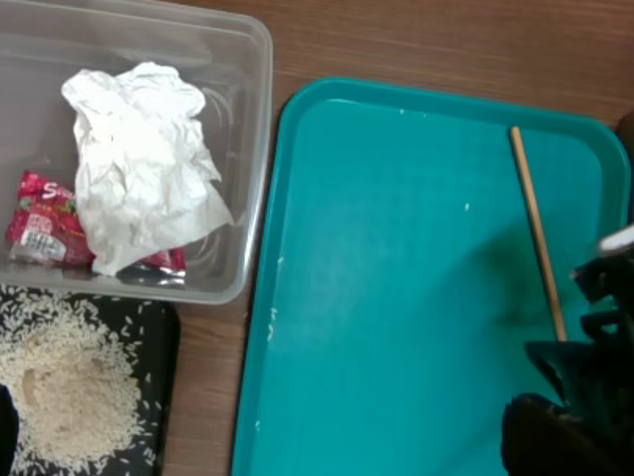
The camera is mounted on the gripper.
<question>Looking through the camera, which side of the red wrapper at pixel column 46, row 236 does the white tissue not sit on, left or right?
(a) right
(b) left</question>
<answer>(b)</answer>
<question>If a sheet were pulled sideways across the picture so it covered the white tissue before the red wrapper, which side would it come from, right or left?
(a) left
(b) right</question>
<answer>(b)</answer>
